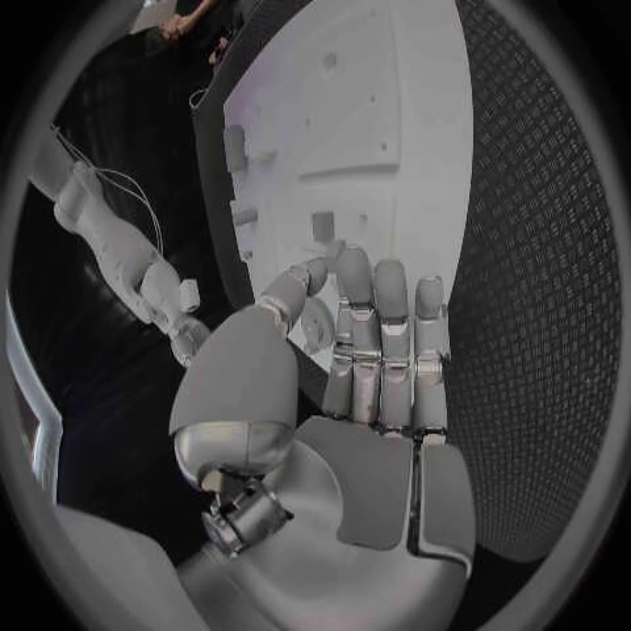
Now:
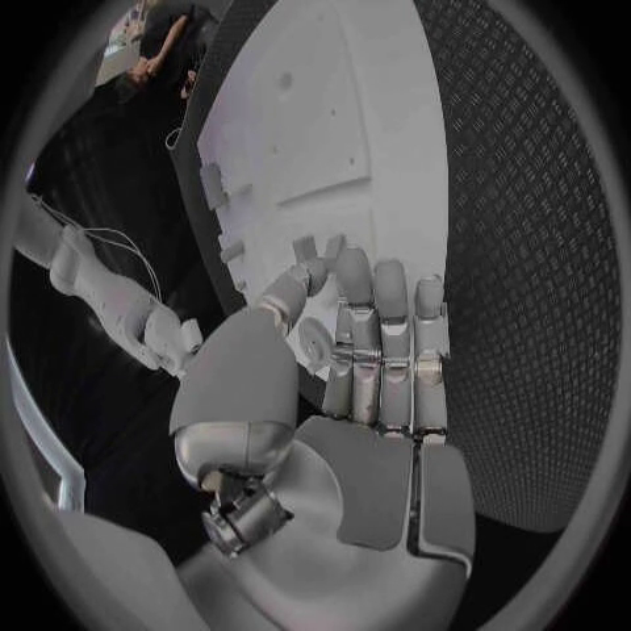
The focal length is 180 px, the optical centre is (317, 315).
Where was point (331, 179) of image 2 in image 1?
[360, 160]
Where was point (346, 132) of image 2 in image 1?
[381, 119]
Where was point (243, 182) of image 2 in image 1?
[268, 149]
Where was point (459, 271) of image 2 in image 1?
[469, 273]
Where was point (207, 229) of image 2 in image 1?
[218, 192]
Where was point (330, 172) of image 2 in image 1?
[360, 154]
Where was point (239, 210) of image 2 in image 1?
[258, 177]
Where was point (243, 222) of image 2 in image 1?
[261, 190]
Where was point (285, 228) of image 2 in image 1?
[305, 200]
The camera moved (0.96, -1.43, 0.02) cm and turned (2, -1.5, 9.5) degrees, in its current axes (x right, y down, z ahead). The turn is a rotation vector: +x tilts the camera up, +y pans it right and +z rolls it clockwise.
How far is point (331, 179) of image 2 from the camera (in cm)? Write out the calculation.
Match in image 1: (360, 160)
Lens distortion: too large to triangulate
Depth ≈ 11.7 cm
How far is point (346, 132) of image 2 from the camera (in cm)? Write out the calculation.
Match in image 1: (381, 119)
Lens distortion: too large to triangulate
Depth ≈ 9.3 cm
